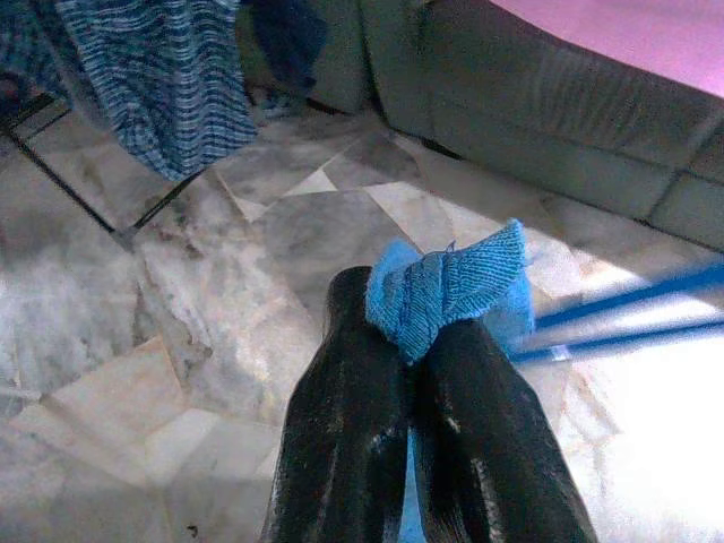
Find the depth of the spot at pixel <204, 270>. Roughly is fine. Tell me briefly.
1000mm, roughly.

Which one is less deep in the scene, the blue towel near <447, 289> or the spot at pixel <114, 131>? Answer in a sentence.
The blue towel near <447, 289> is the nearer one.

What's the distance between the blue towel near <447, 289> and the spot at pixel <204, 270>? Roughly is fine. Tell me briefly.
Somewhere around 998mm.

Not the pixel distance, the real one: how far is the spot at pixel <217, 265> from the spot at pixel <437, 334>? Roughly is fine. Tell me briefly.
997mm

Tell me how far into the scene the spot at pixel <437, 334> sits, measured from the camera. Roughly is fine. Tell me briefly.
About 70mm from the camera.

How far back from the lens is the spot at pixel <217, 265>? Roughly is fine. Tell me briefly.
Around 1008mm.

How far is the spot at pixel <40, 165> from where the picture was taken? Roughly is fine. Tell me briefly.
Looks like 884mm.

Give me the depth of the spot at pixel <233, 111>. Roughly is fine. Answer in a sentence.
The depth is 663mm.

